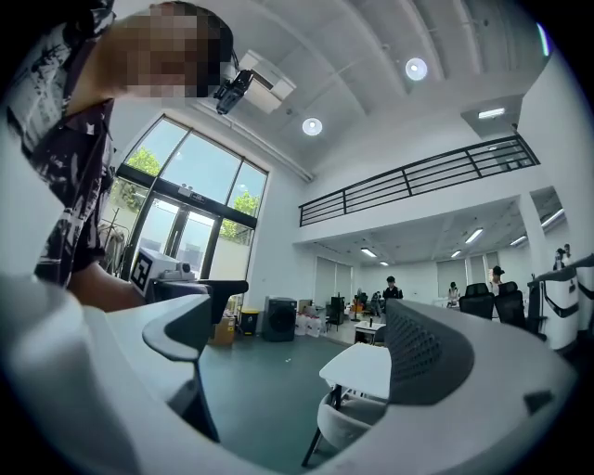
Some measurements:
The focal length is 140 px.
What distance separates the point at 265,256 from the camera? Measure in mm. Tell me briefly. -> The camera sees the point at 265,256 at a depth of 3711 mm.
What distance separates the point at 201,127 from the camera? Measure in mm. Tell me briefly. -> The camera sees the point at 201,127 at a depth of 2906 mm.
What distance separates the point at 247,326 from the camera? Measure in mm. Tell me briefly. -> The camera sees the point at 247,326 at a depth of 2612 mm.
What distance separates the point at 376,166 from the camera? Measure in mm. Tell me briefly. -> The camera sees the point at 376,166 at a depth of 3239 mm.
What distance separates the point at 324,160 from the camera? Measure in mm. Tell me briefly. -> The camera sees the point at 324,160 at a depth of 4765 mm.
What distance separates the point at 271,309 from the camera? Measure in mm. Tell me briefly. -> The camera sees the point at 271,309 at a depth of 2673 mm.
